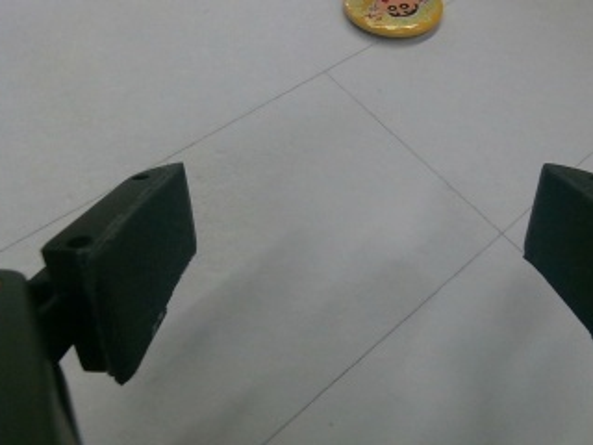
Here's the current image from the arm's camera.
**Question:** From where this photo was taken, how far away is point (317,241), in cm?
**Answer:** 12.8 cm.

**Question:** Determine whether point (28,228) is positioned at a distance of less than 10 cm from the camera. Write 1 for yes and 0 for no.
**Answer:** 0

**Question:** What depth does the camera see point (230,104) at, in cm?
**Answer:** 15.6 cm.

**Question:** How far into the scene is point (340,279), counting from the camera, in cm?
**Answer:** 12.1 cm.

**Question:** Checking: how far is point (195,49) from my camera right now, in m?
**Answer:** 0.171 m.

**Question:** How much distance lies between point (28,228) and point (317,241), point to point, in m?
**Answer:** 0.092 m.

